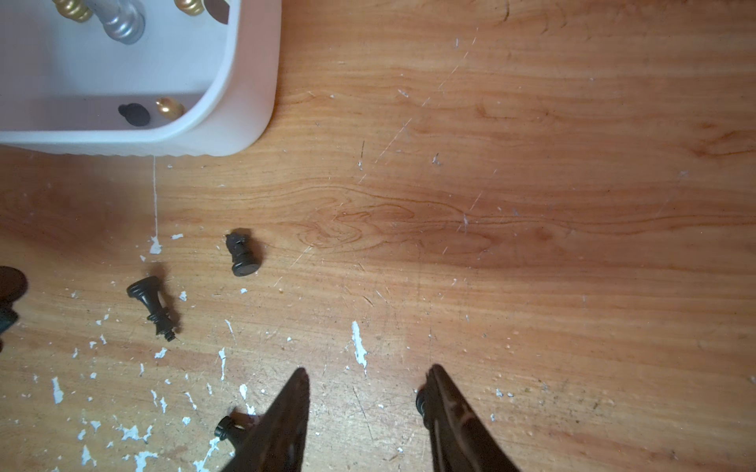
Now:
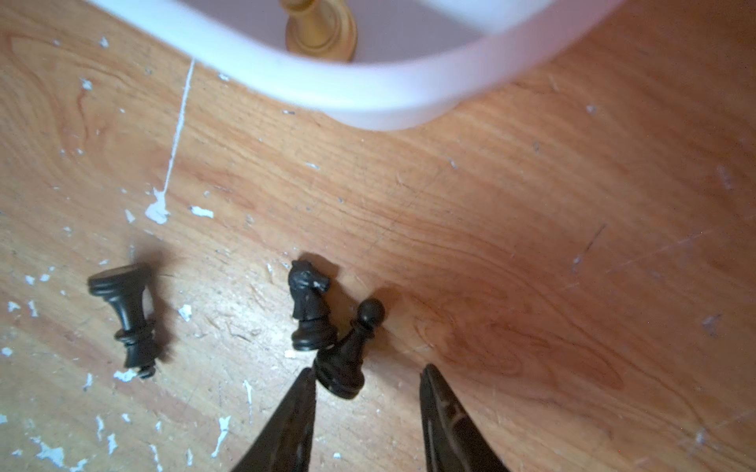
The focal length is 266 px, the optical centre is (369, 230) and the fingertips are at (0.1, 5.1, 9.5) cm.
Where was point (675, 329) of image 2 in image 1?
[421, 172]
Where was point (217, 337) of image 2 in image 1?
[203, 301]
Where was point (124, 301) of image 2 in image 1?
[146, 294]
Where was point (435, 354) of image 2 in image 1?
[316, 249]
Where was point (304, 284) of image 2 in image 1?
[232, 242]
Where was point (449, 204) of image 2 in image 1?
[290, 169]
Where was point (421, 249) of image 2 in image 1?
[286, 197]
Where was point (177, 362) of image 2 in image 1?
[186, 328]
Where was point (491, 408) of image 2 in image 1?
[355, 263]
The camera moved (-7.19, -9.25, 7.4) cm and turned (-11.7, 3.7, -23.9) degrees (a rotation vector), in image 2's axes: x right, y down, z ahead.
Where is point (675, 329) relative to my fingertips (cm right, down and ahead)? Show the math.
Same point in image 1: (421, 172)
Lens distortion: small
Without the rotation = (421, 172) rotated by (11.7, -3.7, 23.9) degrees = (438, 139)
Parallax in x = 438 - 675 = -237 px
Pixels from centre = 438 - 369 = 69 px
Depth = (focal length * move right - pixels from centre * move ahead) / parallax = (266 * (-7.19) - 69 * 7.4) / (-237) = (-1912.54 - 510.6) / (-237) = -2423.14 / (-237) = 10.2 cm
Right of the camera ~ 11.8 cm
Down from the camera ~ 3.6 cm
Offset = (right, down, depth) - fingertips = (11.8, 3.6, 10.2) - (0.1, 5.1, 9.5) = (11.7, -1.5, 0.7) cm
Between the fingers? no
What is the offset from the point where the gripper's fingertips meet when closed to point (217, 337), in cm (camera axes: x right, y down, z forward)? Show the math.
Same point in image 1: (203, 301)
Lens distortion: small
Without the rotation = (203, 301) rotated by (11.7, -3.7, 23.9) degrees = (176, 170)
Parallax in y = 170 - 337 = -167 px
Pixels from centre = 170 - 230 = -60 px
Depth = (focal length * move down - pixels from centre * move ahead) / parallax = (266 * (-9.25) - (-60) * 7.4) / (-167) = (-2460.5 - (-444)) / (-167) = -2016.5 / (-167) = 12.1 cm
Right of the camera ~ -6.9 cm
Down from the camera ~ 4.6 cm
Offset = (right, down, depth) - fingertips = (-6.9, 4.6, 12.1) - (0.1, 5.1, 9.5) = (-7.0, -0.5, 2.6) cm
Between the fingers? no
